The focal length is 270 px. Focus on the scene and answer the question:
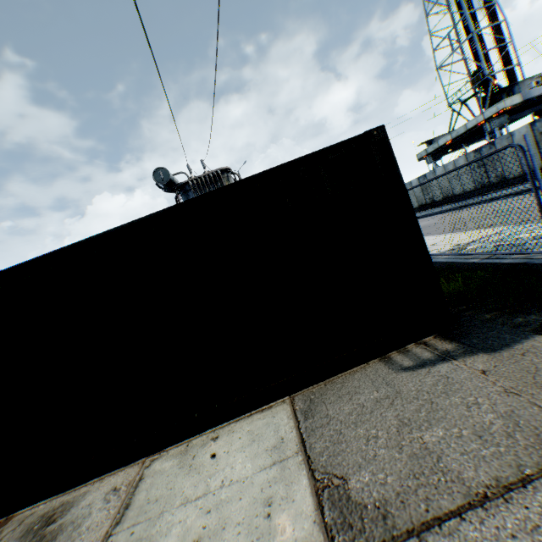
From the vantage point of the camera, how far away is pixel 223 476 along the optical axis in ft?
9.14

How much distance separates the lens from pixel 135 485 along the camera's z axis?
3180 mm

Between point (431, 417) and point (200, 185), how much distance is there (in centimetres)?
1212

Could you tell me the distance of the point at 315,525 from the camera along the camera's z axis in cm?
197

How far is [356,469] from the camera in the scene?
228cm

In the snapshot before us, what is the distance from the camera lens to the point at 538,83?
24.9 metres

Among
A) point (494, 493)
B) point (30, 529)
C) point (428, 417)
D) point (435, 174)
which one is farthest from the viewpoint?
point (435, 174)

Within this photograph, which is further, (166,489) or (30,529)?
(30,529)

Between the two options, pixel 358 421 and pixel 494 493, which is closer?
pixel 494 493

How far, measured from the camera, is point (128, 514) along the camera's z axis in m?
2.78

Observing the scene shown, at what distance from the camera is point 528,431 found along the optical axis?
6.70ft

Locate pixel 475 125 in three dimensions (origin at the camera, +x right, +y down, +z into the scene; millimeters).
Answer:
(21438, -15224, 28406)

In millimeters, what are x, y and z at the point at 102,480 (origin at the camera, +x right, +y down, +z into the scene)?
(-2209, 2740, 3543)

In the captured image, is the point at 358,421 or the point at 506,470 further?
the point at 358,421

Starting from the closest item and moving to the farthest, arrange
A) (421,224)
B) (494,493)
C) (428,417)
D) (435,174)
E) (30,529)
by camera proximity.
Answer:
(494,493), (428,417), (30,529), (421,224), (435,174)

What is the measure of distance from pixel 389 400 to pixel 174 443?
289 cm

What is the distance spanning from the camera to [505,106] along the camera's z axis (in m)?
25.2

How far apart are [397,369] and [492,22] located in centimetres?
4538

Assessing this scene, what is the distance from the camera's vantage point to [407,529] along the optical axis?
1.73 metres

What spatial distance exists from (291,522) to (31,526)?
337cm

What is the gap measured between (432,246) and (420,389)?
8162 mm

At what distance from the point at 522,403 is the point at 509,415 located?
0.60 feet

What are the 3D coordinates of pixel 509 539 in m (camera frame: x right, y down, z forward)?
(1.32, 1.49, 1.50)
